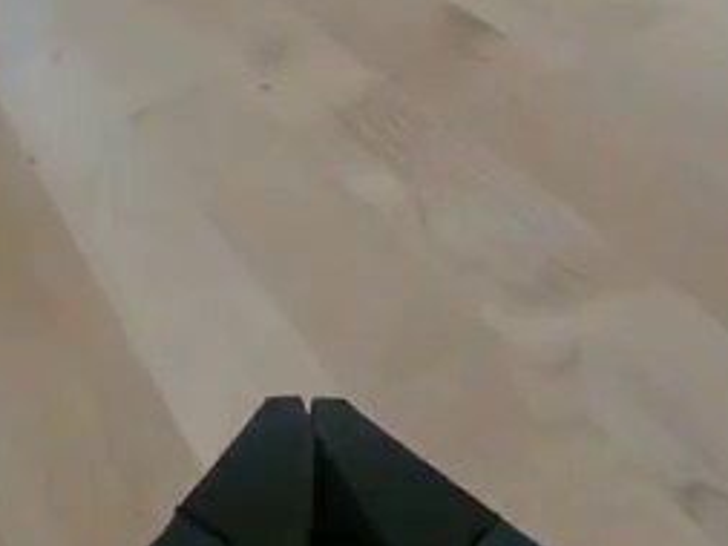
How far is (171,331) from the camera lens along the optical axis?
0.997 feet

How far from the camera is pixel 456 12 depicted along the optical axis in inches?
15.76

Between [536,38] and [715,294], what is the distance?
143mm

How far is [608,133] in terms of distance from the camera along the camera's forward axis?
12.95 inches

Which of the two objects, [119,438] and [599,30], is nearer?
[119,438]

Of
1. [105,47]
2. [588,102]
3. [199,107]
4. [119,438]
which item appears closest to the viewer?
[119,438]

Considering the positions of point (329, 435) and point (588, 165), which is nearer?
point (329, 435)

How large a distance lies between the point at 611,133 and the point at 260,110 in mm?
137

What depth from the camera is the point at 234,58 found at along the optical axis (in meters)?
0.41

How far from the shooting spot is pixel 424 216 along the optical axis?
0.32 metres

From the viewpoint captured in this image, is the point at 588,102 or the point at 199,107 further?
the point at 199,107

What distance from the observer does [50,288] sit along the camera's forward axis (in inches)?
13.01

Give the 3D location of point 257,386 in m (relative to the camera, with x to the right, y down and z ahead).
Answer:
(-0.033, 0.035, 0.281)

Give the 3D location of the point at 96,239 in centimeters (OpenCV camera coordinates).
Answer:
(-10.3, -1.3, 34.5)

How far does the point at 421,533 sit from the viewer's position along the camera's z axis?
7.2 centimetres

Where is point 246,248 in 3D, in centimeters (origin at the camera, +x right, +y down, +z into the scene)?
(-4.2, -0.9, 32.4)

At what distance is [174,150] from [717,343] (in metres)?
0.21

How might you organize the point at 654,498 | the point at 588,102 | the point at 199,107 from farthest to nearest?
the point at 199,107, the point at 588,102, the point at 654,498

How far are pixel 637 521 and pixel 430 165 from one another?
0.15m

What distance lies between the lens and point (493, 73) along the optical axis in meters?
0.36

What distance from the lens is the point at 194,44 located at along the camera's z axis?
1.405 ft

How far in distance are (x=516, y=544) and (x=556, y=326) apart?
8.23 inches
